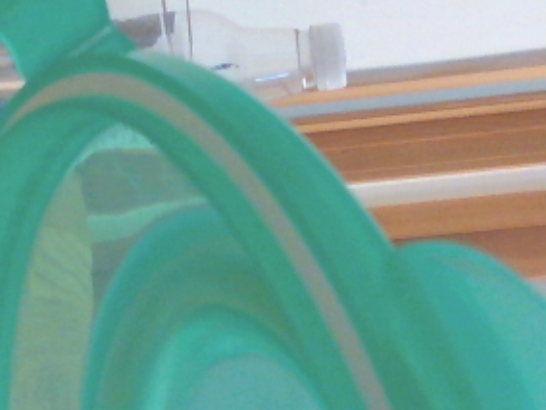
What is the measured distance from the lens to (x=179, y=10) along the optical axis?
524mm

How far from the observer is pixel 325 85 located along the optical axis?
23.99 inches

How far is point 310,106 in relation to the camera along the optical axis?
2.090 m

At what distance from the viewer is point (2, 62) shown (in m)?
0.483

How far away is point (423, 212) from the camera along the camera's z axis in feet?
7.457

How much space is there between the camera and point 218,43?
1.924ft

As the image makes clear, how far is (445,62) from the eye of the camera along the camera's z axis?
1.158 m

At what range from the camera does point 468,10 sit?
1.016 meters

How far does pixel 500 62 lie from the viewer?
1.165m
